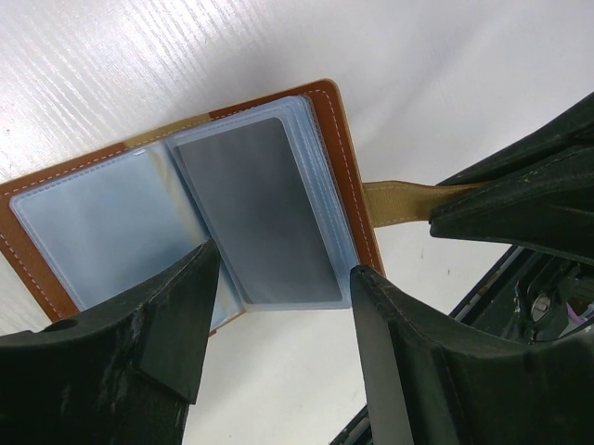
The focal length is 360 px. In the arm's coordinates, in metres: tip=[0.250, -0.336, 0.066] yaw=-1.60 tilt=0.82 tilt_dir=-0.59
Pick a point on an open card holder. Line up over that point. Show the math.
Open card holder: at (327, 121)
Spot straight below the gripper: (269, 264)
Error right in the picture ≈ 0.012 m
Error up in the picture ≈ 0.059 m
Picture right, in the arm's axes = (cos(yaw), sin(yaw)) = (cos(-1.60), sin(-1.60)) = (-0.029, -1.000)
Picture up, in the arm's axes = (-sin(yaw), cos(yaw)) = (1.000, -0.029)
Move = error right × picture right + error up × picture up = 0.012 × (-0.029, -1.000) + 0.059 × (1.000, -0.029) = (0.059, -0.014) m
Target = tip + move = (0.250, -0.336) + (0.059, -0.014) = (0.309, -0.350) m
Length of the move = √(0.059² + (-0.014)²) = 0.061 m
Lined up already (within 0.02 m)? 0.061 ≥ 0.02, so no
